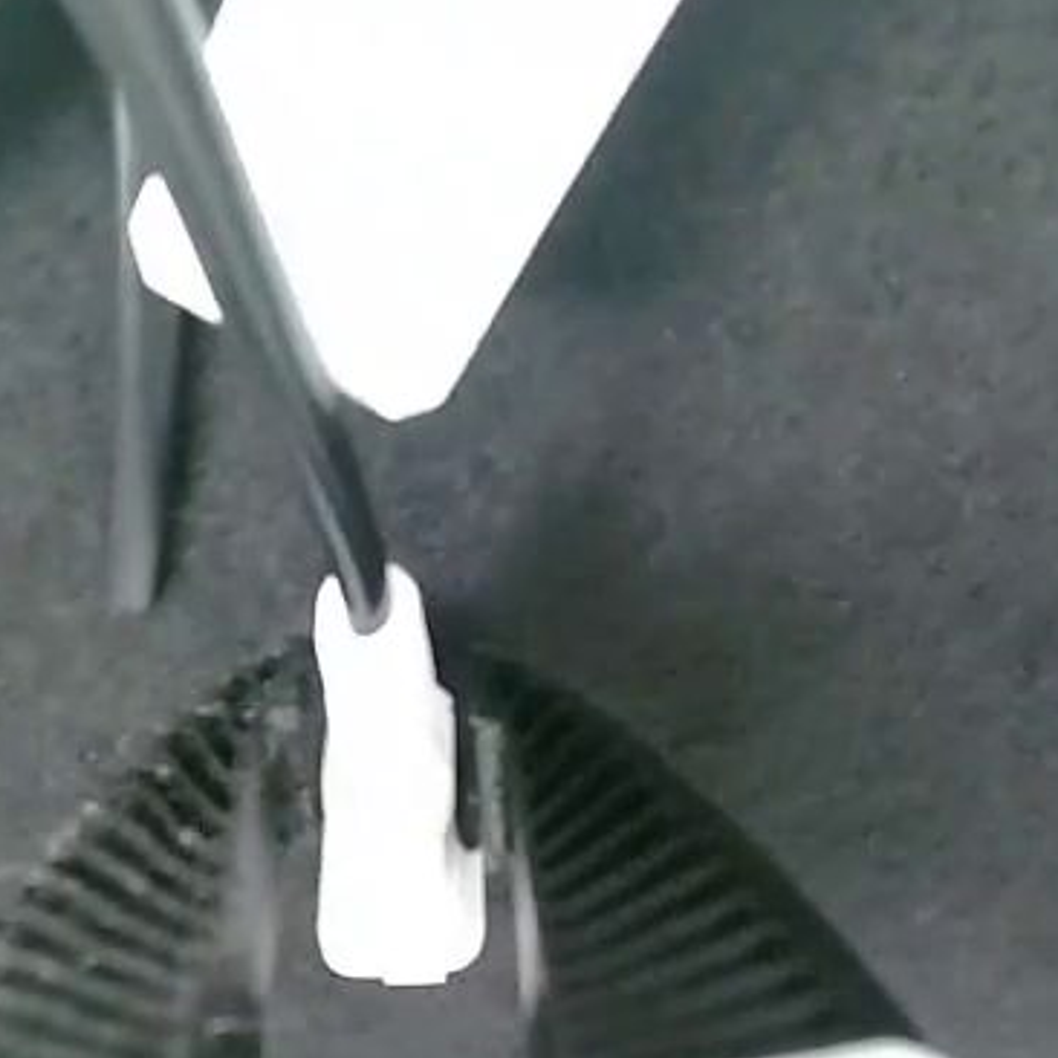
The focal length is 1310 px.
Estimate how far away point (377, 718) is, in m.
0.12
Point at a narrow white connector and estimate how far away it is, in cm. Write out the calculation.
Location: (397, 877)
Edges: (398, 567), (402, 984)
Apparent size = √((402 − 398)² + (984 − 567)²) = 417 px
True size ≈ 4.0 cm
Depth = focal length × true size ÷ apparent size = 1310 × 4.0 ÷ 417 = 12.6 cm
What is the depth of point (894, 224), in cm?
9.8
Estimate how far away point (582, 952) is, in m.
0.09
